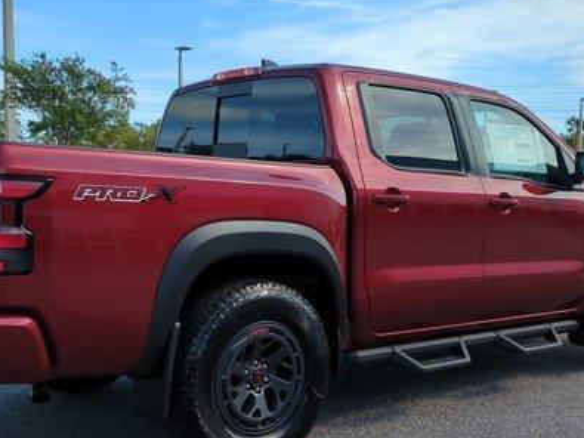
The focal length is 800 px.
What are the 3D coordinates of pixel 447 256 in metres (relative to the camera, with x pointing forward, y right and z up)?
(4.56, 0.88, -0.22)

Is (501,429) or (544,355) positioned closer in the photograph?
(501,429)

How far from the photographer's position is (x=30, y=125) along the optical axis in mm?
14291

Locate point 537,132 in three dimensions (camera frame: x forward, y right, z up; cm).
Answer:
(539, 162, 57)

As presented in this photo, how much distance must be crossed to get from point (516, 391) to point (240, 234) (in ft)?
8.51

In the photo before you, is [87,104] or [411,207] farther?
[87,104]

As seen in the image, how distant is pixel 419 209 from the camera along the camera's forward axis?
4.39 m

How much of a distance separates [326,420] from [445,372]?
4.81ft

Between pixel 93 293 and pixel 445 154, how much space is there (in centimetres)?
239

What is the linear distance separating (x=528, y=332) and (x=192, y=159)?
8.79 feet

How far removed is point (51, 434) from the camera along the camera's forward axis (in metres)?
4.21

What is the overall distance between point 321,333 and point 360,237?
56cm

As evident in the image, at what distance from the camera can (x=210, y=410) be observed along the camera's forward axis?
3.59 meters

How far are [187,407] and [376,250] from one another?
133 centimetres

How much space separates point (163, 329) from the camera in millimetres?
3438

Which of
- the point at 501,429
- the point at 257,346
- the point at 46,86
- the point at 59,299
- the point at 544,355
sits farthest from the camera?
the point at 46,86

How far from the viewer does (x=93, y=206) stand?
3191 millimetres

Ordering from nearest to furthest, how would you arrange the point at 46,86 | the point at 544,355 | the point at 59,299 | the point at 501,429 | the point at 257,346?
the point at 59,299 → the point at 257,346 → the point at 501,429 → the point at 544,355 → the point at 46,86

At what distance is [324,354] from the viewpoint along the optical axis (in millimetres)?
3927

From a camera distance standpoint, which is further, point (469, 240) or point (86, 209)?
point (469, 240)

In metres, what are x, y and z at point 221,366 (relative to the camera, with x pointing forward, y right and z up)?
(3.62, -0.33, -0.67)

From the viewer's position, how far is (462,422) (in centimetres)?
456

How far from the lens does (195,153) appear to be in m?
5.01
